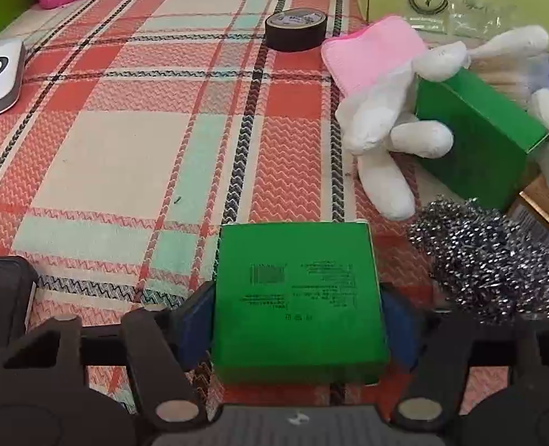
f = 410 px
Question: So is the surface at column 541, row 232 further from the camera than 400 mm, would you say?
Answer: Nope.

Question: The plaid tablecloth at column 127, row 126 — depth? Use a full sentence.
Answer: From where the picture was taken, the plaid tablecloth at column 127, row 126 is about 233 mm away.

Question: The flat green box at column 298, row 298 is how far from the steel wool scourer at column 492, row 265? Use a full sentence.
Answer: As the crow flies, the steel wool scourer at column 492, row 265 to the flat green box at column 298, row 298 is 70 mm.

Question: Checking: how far is the flat green box at column 298, row 298 from my camera right now? Use a full sentence.
Answer: Relative to the camera, the flat green box at column 298, row 298 sits at a depth of 134 mm.

Question: Depth-wise, which is further back, the surface at column 498, row 175 or the steel wool scourer at column 492, row 265? Use a full sentence.
Answer: Measured from the camera, the farther of the surface at column 498, row 175 and the steel wool scourer at column 492, row 265 is the surface at column 498, row 175.

Question: Distance of the plaid tablecloth at column 127, row 126 relative to the surface at column 498, row 175? Use a full sentence.
Answer: The Euclidean distance from the surface at column 498, row 175 to the plaid tablecloth at column 127, row 126 measures 205 mm.

